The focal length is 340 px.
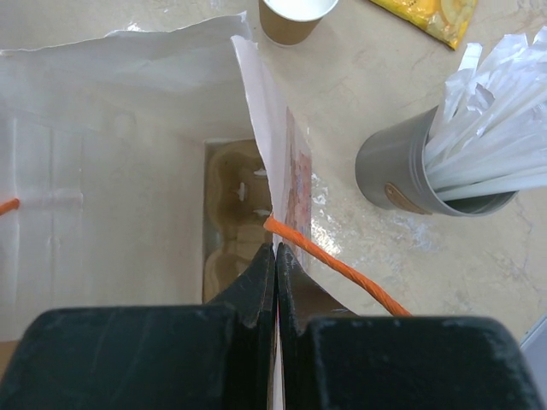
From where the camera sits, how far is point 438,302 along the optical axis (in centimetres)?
45.5

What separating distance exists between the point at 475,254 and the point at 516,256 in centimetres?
6.5

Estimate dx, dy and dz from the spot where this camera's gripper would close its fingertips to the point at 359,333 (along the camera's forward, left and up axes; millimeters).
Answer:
(-117, -9, 6)

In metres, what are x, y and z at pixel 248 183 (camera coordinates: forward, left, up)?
(0.342, 0.032, 0.027)

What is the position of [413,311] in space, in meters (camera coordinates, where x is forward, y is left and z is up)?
(0.451, -0.179, -0.136)

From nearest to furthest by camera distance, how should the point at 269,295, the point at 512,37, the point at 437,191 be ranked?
the point at 269,295
the point at 512,37
the point at 437,191

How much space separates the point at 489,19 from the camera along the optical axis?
0.45 m

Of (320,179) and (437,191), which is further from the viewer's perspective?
(320,179)

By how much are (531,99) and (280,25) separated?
244 mm

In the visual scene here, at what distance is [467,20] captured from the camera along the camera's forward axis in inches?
16.83

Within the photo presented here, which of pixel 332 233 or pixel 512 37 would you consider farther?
pixel 332 233

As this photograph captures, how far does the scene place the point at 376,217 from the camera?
0.44 m

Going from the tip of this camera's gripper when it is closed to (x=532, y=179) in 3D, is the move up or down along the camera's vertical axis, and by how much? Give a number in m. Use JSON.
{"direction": "up", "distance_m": 0.042}

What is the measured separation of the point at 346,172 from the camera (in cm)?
43.1

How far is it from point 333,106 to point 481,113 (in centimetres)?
22.8

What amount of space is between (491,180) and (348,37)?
0.26 metres

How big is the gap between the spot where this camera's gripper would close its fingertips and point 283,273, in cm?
4.4

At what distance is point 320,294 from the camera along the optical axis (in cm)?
8.9

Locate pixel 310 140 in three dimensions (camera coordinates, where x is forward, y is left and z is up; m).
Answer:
(0.422, -0.038, 0.088)

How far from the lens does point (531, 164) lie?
244mm

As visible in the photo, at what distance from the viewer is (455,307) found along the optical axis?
459 millimetres

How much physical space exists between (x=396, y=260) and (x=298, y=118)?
225 millimetres

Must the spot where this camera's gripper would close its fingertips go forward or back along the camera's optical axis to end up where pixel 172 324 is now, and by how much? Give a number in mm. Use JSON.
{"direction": "back", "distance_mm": 116}

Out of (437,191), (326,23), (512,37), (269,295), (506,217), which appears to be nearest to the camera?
(269,295)

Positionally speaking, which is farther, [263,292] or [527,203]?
[527,203]

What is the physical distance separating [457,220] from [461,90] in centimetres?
28.3

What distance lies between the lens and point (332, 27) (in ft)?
1.38
